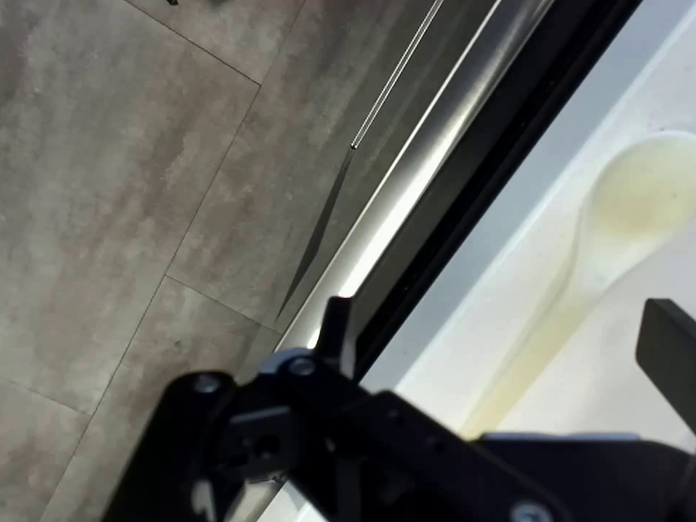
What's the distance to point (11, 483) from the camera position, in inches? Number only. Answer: 58.7
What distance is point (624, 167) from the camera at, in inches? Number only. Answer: 6.5
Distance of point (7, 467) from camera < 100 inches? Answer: Yes.
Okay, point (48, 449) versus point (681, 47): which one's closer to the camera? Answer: point (681, 47)
